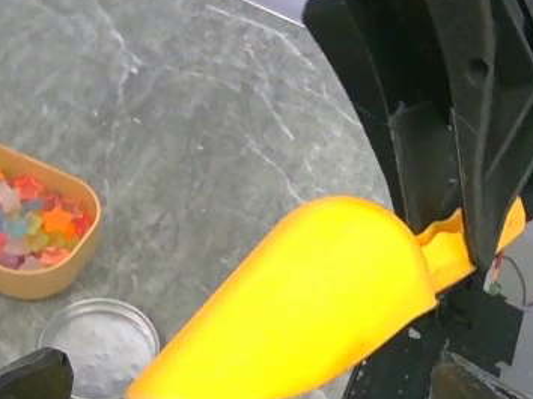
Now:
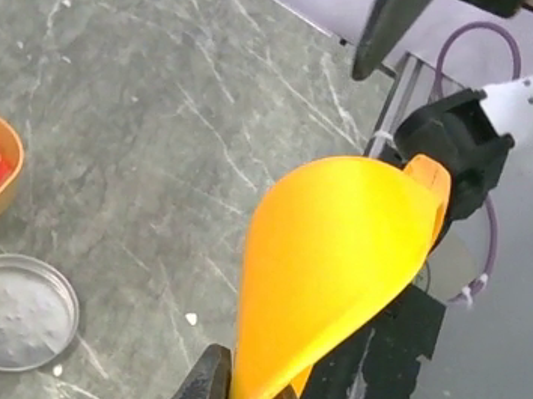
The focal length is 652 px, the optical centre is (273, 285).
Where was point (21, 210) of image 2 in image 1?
[104, 258]
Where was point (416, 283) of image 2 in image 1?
[490, 291]
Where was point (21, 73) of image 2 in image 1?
[98, 138]
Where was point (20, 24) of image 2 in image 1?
[94, 96]
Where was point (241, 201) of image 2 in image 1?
hidden
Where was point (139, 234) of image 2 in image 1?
[211, 269]
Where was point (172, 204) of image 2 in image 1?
[240, 239]
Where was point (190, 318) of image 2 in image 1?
hidden
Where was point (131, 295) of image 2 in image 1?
hidden
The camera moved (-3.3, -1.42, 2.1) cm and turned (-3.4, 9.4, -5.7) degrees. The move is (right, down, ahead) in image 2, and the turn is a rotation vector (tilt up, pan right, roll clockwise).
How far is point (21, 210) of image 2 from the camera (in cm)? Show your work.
Same point in image 1: (104, 258)
Lens distortion: small
Corrected for the turn = (104, 258) rotated by (3.4, -9.4, 5.7) degrees = (-12, 193)
Shift in x = -12 - 21 = -33 px
Pixels from centre = -12 - 273 = -285 px
Depth = (focal length * move right - pixels from centre * move ahead) / shift = (652 * (-3.3) - (-285) * 2.1) / (-33) = (-2151.6 - (-598.5)) / (-33) = -1553.1 / (-33) = 47.1 cm
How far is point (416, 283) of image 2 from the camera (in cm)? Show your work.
Same point in image 1: (490, 291)
Lens distortion: small
Corrected for the turn = (490, 291) rotated by (3.4, -9.4, 5.7) degrees = (377, 268)
Shift in x = 377 - 416 = -39 px
Pixels from centre = 377 - 273 = 104 px
Depth = (focal length * move right - pixels from centre * move ahead) / shift = (652 * (-3.3) - 104 * 2.1) / (-39) = (-2151.6 - 218.4) / (-39) = -2370 / (-39) = 60.8 cm
